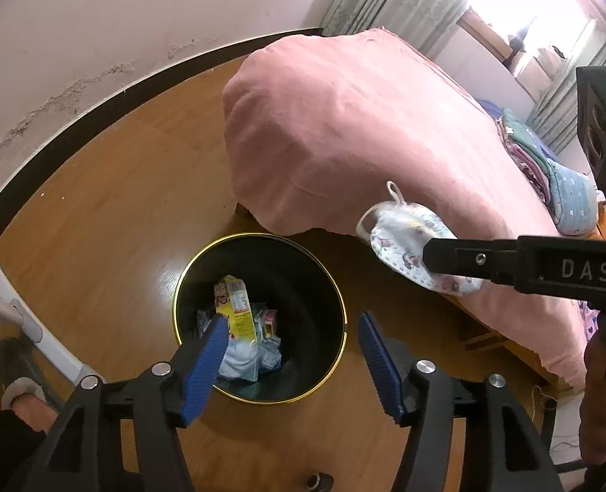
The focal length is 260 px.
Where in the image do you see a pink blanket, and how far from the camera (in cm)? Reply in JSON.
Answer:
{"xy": [374, 126], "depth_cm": 32.4}

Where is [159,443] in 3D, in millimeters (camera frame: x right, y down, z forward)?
(-34, 48, 42)

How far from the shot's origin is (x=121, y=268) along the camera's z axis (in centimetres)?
46.8

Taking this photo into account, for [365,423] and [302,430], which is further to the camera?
[365,423]

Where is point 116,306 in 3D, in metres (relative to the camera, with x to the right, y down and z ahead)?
(-0.384, 0.124, 0.428)

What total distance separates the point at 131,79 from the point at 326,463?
48.76 inches

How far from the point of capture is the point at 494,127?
4.374 feet

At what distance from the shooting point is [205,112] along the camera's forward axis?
2.651ft

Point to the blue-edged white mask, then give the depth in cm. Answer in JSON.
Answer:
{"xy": [243, 359], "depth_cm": 42.6}

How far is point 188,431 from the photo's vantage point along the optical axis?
1.242 ft

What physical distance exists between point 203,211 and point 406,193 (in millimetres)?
486

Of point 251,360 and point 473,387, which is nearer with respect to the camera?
point 473,387

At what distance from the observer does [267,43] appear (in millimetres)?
1324

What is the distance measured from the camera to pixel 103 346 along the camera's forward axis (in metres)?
0.38

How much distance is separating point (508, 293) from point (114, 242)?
90.4 cm

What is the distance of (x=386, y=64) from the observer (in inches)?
25.13

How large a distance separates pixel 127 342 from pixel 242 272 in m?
0.28

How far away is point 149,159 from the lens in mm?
627

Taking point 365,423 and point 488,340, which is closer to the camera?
point 365,423
